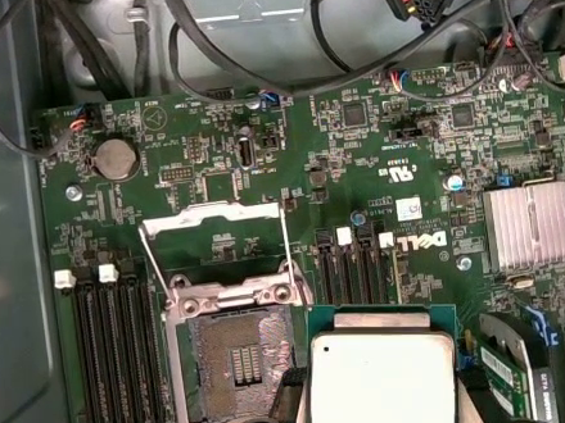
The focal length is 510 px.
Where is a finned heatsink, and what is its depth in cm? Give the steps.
Location: (529, 221)
Endpoints: (524, 186), (537, 264)
Size in the image = √((537 - 524)² + (264 - 186)²) = 79 px
Real size ≈ 4.1 cm
Distance = focal length · real size / size in the image = 510 · 4.1 / 79 = 26.5 cm
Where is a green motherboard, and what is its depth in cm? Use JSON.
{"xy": [382, 176], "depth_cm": 27.0}
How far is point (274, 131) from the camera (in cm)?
26.5
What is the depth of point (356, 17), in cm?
28.5
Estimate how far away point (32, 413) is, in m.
0.225
